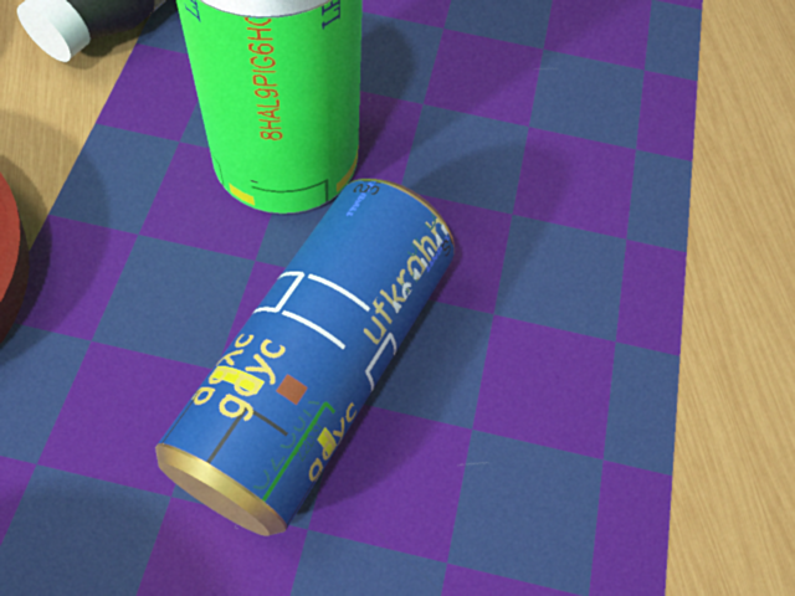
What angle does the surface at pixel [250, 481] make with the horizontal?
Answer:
approx. 29°
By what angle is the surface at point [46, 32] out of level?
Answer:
approx. 90°
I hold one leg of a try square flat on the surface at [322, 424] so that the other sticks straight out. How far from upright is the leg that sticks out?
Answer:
approx. 53°
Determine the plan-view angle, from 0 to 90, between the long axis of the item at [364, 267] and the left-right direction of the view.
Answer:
approx. 61°
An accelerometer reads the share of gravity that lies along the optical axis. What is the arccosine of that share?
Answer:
approx. 28°
